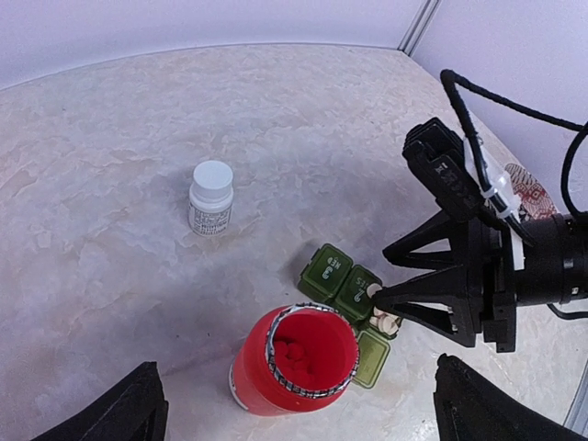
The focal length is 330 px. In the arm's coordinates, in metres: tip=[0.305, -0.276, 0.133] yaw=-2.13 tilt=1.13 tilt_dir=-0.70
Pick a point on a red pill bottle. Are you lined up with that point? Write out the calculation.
Red pill bottle: pixel (264, 392)
Spot straight below the gripper: (275, 393)
Offset right in the picture ≈ -0.004 m
Offset up in the picture ≈ 0.000 m
Picture right, in the arm's axes = (cos(yaw), sin(yaw)) = (cos(-2.13), sin(-2.13)) = (-0.531, -0.848)
Picture up, in the arm's axes = (-sin(yaw), cos(yaw)) = (0.848, -0.531)
Move = offset right × picture right + offset up × picture up = -0.004 × (-0.531, -0.848) + 0.000 × (0.848, -0.531) = (0.002, 0.003) m
Goal = tip + move = (0.305, -0.276) + (0.002, 0.003) = (0.307, -0.273) m
Distance to move = √(0.002² + 0.003²) = 0.004 m
Lined up (within 0.02 m)? 0.004 < 0.02, so yes
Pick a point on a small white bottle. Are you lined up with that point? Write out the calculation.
Small white bottle: pixel (211, 188)
Spot straight below the gripper: (275, 393)
Offset right in the picture ≈ -0.040 m
Offset up in the picture ≈ 0.132 m
Picture right, in the arm's axes = (cos(yaw), sin(yaw)) = (cos(-2.13), sin(-2.13)) = (-0.531, -0.848)
Picture up, in the arm's axes = (-sin(yaw), cos(yaw)) = (0.848, -0.531)
Move = offset right × picture right + offset up × picture up = -0.040 × (-0.531, -0.848) + 0.132 × (0.848, -0.531) = (0.133, -0.036) m
Goal = tip + move = (0.305, -0.276) + (0.133, -0.036) = (0.438, -0.312) m
Distance to move = √(0.133² + (-0.036)²) = 0.138 m
Lined up (within 0.02 m)? 0.138 ≥ 0.02, so no
